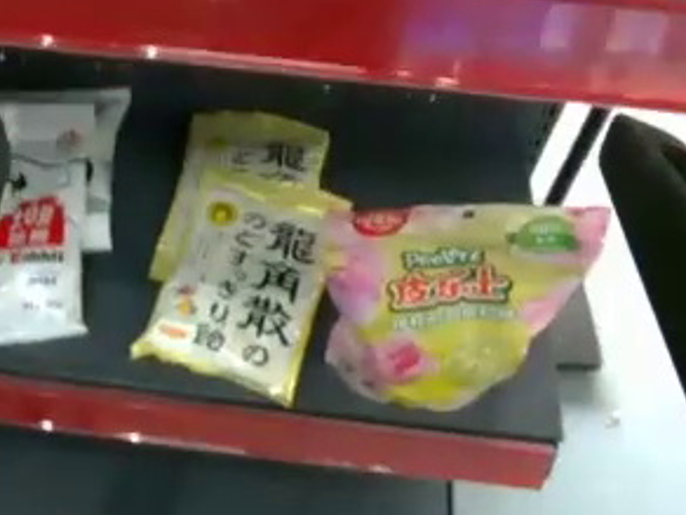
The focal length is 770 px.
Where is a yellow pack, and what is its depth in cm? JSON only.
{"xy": [240, 290], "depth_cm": 63.3}
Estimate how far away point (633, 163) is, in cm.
11.6
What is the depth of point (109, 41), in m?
0.27
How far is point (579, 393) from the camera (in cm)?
111.9
